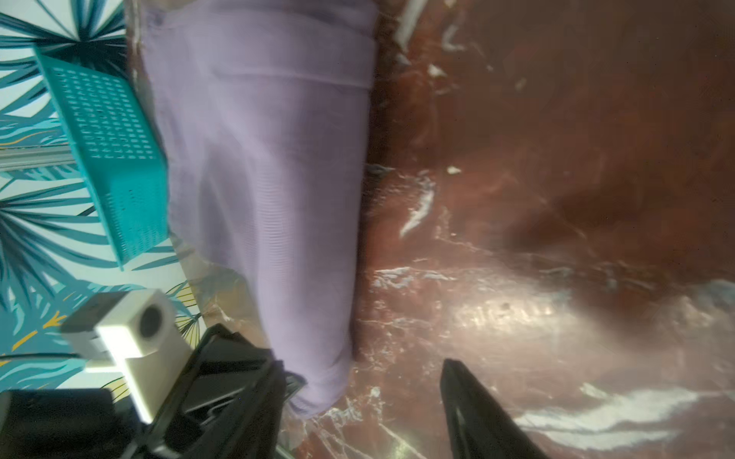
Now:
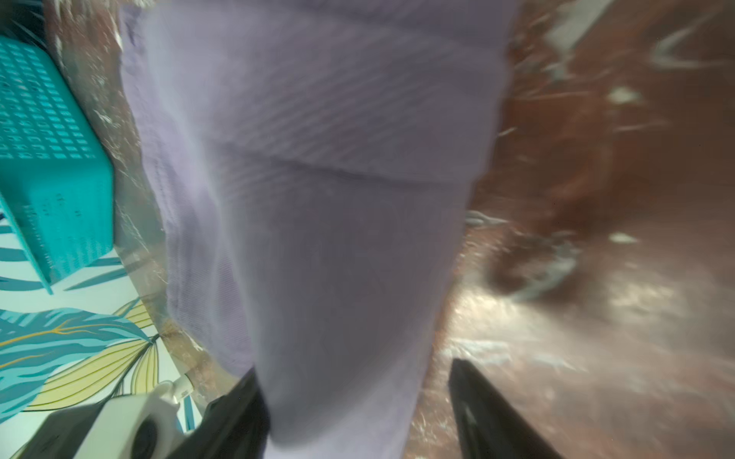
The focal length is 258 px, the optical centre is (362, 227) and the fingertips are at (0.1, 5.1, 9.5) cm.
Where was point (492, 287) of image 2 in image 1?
[395, 222]
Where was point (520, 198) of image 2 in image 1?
[398, 150]
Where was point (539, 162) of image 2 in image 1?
[402, 122]
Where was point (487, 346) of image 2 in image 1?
[398, 272]
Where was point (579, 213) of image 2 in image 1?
[428, 155]
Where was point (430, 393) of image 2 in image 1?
[372, 322]
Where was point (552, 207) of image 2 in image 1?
[415, 154]
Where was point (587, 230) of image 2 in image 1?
[434, 167]
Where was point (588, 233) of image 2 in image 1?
[435, 170]
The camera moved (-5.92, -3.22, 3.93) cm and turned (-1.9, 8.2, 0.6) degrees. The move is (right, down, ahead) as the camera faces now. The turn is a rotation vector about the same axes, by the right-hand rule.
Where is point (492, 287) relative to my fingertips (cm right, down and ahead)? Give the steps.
Match in image 1: (395, 222)
Lens distortion: small
Without the rotation = (395, 222) rotated by (1.9, -8.2, -0.6) degrees = (358, 213)
Parallax in x = 358 - 492 = -134 px
Pixels from centre = 358 - 362 = -4 px
Depth = (focal length · move right - pixels from centre · move ahead) / parallax = (258 · (-5.92) - (-4) · 3.93) / (-134) = (-1527.36 - (-15.72)) / (-134) = -1511.64 / (-134) = 11.3 cm
Right of the camera = (x - centre x) · depth / focal length = (492 - 362) · 11.3 / 258 = 5.7 cm
Down from the camera = (y - centre y) · depth / focal length = (287 - 227) · 11.3 / 258 = 2.6 cm
From the fingertips = (right, down, depth) - fingertips = (5.7, 2.6, 11.3) - (0.1, 5.1, 9.5) = (5.6, -2.5, 1.8) cm
Would closing now pinch that exact spot? no
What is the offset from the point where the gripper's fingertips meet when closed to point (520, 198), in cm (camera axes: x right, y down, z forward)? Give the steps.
Match in image 1: (398, 150)
Lens distortion: small
Without the rotation = (398, 150) rotated by (1.9, -8.2, -0.6) degrees = (360, 141)
Parallax in x = 360 - 520 = -160 px
Pixels from centre = 360 - 362 = -2 px
Depth = (focal length · move right - pixels from centre · move ahead) / parallax = (258 · (-5.92) - (-2) · 3.93) / (-160) = (-1527.36 - (-7.86)) / (-160) = -1519.5 / (-160) = 9.5 cm
Right of the camera = (x - centre x) · depth / focal length = (520 - 362) · 9.5 / 258 = 5.8 cm
Down from the camera = (y - centre y) · depth / focal length = (198 - 227) · 9.5 / 258 = -1.1 cm
From the fingertips = (right, down, depth) - fingertips = (5.8, -1.1, 9.5) - (0.1, 5.1, 9.5) = (5.7, -6.2, 0.0) cm
Would closing now pinch that exact spot? no
